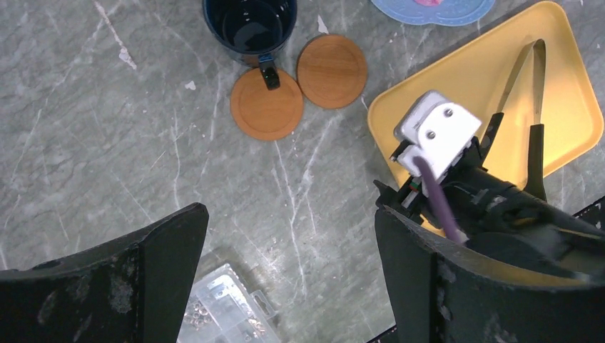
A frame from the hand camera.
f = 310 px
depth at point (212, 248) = 41 cm
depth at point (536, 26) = 42 cm
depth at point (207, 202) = 40 cm
